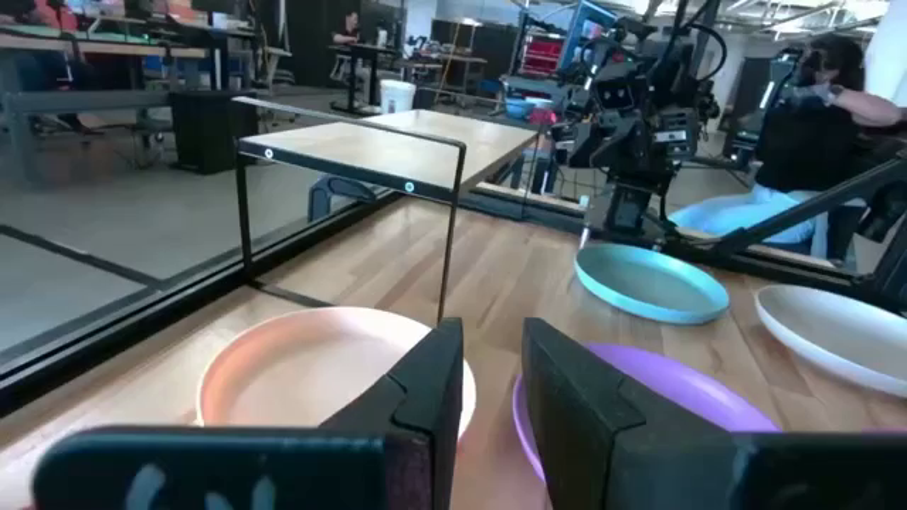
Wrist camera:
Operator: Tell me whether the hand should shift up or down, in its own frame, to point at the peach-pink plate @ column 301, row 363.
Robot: down
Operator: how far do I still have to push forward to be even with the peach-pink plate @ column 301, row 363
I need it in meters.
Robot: 0.219 meters
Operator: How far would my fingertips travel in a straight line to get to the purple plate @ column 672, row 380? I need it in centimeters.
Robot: 33.9 centimeters
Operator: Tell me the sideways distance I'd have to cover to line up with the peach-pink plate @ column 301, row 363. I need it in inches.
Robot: left: 5.3 inches
